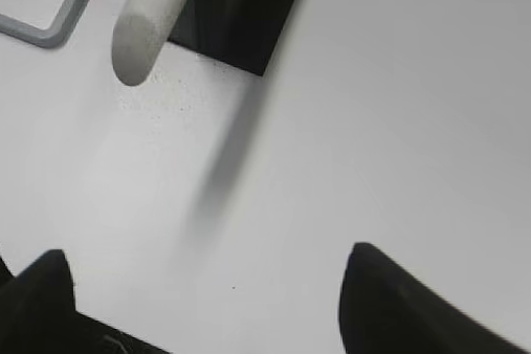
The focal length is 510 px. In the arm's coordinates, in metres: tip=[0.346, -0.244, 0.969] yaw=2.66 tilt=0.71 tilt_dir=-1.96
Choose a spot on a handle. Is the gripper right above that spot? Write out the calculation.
Handle: at (153, 6)
Where the gripper would land: (229, 314)
Offset right in the image ≈ -0.018 m
Offset up in the image ≈ 0.092 m
Image right, in the arm's axes = (cos(yaw), sin(yaw)) = (cos(2.66), sin(2.66)) = (-0.886, 0.463)
Image up, in the arm's axes = (-sin(yaw), cos(yaw)) = (-0.463, -0.886)
Move = offset right * image right + offset up * image up = -0.018 * (-0.886, 0.463) + 0.092 * (-0.463, -0.886) = (-0.027, -0.090) m
Target = tip + move = (0.346, -0.244) + (-0.027, -0.090) = (0.319, -0.334) m
Distance to move = sqrt((-0.027)^2 + (-0.090)^2) = 0.094 m
Lined up (within 0.02 m)? 0.094 >= 0.02, so no
